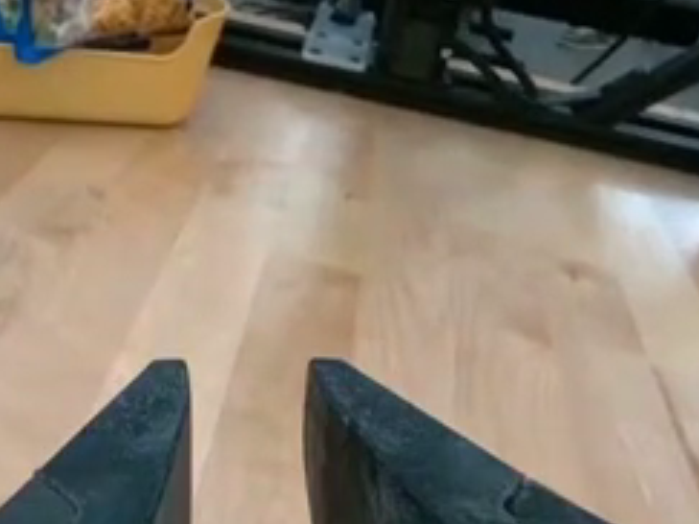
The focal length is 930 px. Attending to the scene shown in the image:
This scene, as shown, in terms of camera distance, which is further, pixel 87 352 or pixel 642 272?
pixel 642 272

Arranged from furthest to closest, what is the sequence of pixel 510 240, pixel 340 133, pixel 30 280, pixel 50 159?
1. pixel 340 133
2. pixel 510 240
3. pixel 50 159
4. pixel 30 280

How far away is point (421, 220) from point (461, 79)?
0.230 m

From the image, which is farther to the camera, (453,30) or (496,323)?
(453,30)

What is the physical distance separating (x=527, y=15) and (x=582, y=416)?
2.598 feet

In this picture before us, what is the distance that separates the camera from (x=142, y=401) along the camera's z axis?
9.1cm

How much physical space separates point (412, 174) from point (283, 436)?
0.295 meters

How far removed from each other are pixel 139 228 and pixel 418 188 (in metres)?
0.199

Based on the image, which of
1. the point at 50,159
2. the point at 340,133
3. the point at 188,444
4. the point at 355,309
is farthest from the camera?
the point at 340,133

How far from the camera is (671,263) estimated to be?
589 mm

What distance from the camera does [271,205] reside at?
1.732 feet

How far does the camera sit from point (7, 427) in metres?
0.316

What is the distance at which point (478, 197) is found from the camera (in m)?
0.606

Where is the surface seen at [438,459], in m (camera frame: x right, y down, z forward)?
(0.007, 0.017, 0.081)

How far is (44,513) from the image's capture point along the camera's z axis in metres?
0.066

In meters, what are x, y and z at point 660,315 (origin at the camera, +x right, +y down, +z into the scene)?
(0.157, 0.027, 0.523)

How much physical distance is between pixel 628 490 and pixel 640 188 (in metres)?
0.349

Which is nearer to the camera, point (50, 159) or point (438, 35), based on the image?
point (50, 159)

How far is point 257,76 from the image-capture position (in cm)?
71.8

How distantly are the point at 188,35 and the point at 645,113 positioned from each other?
0.411 meters

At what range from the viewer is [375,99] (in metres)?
0.733

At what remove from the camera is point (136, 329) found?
1.278 feet

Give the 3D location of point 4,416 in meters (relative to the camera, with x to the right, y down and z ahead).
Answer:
(-0.124, 0.056, 0.320)
